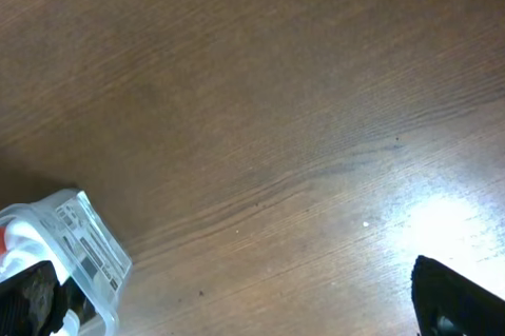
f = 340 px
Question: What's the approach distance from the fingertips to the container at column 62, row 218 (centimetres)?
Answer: 16

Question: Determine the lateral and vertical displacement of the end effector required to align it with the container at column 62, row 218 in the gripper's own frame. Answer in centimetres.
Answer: 13 left and 9 down

